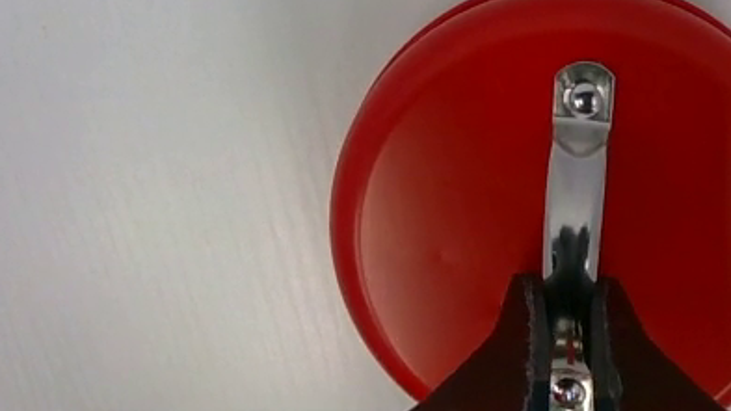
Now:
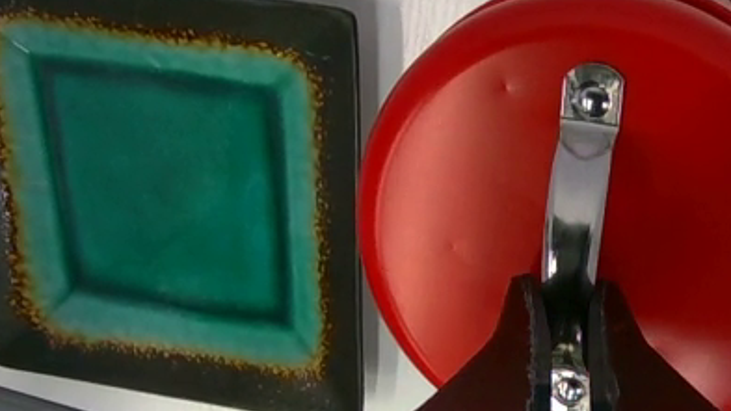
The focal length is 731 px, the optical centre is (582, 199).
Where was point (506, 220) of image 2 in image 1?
moved
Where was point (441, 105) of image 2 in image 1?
moved
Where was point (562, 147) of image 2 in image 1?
moved
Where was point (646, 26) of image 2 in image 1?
moved
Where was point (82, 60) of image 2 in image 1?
out of view
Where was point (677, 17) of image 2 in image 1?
moved
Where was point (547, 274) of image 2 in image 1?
moved
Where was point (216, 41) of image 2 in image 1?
out of view
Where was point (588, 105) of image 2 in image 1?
moved
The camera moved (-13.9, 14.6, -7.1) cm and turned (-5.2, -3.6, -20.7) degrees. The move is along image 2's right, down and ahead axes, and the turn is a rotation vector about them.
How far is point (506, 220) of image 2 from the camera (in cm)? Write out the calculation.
Same point in image 1: it moved, so can't triangulate
Depth by eye ≈ 14.8 cm
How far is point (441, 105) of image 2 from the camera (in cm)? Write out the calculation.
Same point in image 1: it moved, so can't triangulate
Depth by eye ≈ 14.4 cm
